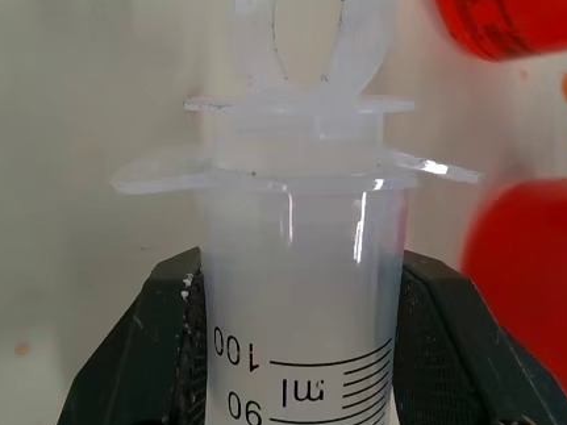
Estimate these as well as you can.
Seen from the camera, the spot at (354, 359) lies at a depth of 0.08 m.
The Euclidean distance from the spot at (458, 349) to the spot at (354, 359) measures 0.02 m.
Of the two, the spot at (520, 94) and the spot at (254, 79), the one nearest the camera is the spot at (254, 79).
